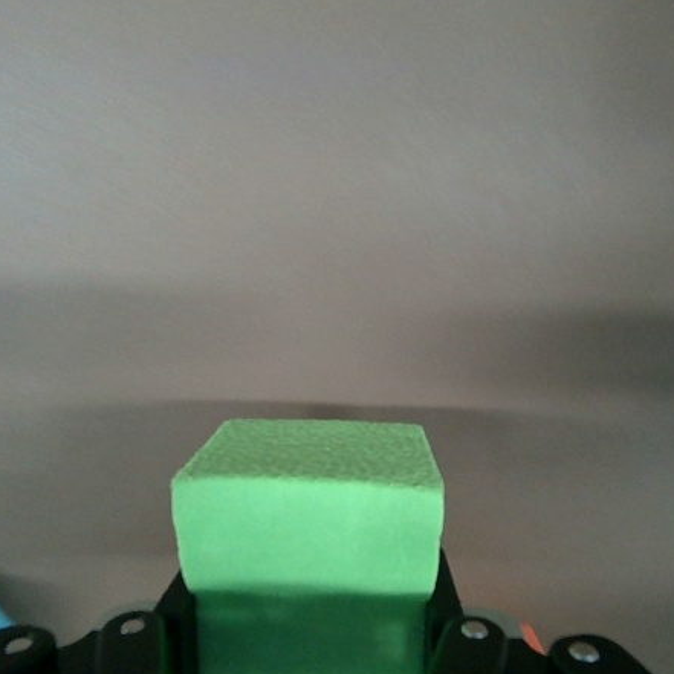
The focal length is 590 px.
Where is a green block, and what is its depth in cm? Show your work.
Position in the image: (309, 520)
Edges: (184, 575), (436, 575)
Apparent size = 436 - 184 = 252 px
Actual size: about 5.4 cm
Depth = focal length * actual size / apparent size = 590 * 5.4 / 252 = 12.6 cm
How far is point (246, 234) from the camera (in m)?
0.22
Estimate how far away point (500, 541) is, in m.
0.24
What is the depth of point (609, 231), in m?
0.22
